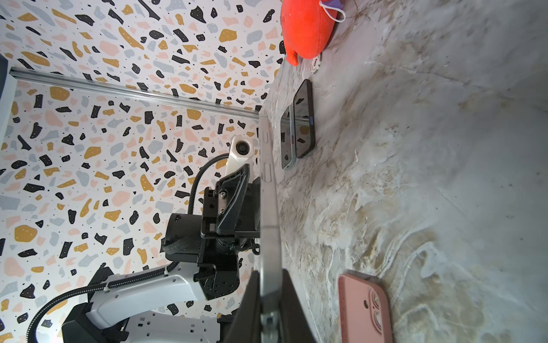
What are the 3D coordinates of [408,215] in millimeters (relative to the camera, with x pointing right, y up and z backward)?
(130, -41, -182)

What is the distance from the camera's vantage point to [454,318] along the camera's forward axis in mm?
142

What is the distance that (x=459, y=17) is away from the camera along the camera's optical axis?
6.15 inches

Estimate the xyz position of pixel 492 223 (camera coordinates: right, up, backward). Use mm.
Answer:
(147, -33, -127)

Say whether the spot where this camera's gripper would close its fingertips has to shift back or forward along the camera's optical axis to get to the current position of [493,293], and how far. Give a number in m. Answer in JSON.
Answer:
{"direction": "forward", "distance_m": 0.030}

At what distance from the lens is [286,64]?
577 millimetres

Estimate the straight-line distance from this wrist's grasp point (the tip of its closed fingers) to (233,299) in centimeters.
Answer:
83.5

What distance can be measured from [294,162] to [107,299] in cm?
40.8

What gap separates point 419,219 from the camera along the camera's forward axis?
172 mm

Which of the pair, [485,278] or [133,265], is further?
[133,265]

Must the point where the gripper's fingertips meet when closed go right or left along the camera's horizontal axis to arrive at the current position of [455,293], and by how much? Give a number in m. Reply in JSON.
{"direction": "right", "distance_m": 0.139}

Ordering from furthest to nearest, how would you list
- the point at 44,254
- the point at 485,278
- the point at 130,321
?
the point at 44,254, the point at 130,321, the point at 485,278

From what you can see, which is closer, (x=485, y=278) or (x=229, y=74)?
(x=485, y=278)

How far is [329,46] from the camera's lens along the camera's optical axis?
0.347 m

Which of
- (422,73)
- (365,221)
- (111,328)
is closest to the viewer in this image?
(422,73)

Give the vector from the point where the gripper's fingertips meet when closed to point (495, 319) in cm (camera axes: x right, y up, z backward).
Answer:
(14.4, -3.8, -2.7)

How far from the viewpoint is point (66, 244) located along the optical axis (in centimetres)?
68.3

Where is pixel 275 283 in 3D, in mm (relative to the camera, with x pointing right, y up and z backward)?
(2, -38, -68)

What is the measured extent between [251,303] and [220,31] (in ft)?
2.259

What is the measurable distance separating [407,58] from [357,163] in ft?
0.384

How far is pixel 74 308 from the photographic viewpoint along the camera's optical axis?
30.0cm

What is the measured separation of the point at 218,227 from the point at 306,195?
0.207m

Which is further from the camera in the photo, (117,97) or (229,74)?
(117,97)

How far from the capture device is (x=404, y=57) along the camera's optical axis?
0.201 m

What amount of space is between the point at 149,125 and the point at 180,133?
0.420 feet

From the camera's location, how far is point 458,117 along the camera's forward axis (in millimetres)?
151

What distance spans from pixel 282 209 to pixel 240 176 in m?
0.318
